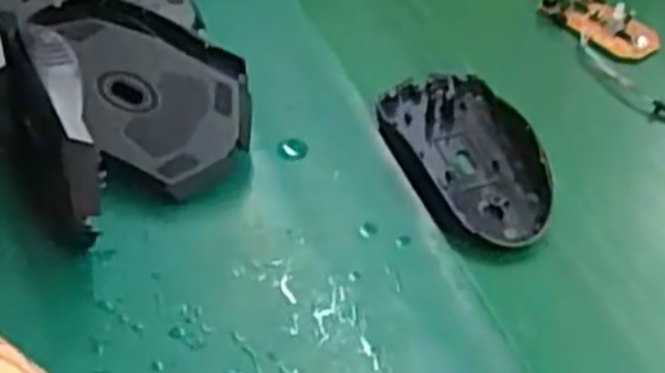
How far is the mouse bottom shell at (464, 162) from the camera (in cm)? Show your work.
Edges: (423, 78), (530, 246)
Physical size ≈ 9.5 cm
Size in pixels = √((530 - 423)² + (246 - 78)²) = 199 px
Focal length ≈ 930 px
Distance = focal length × physical size / size in pixels = 930 × 9.5 / 199 = 44.4 cm
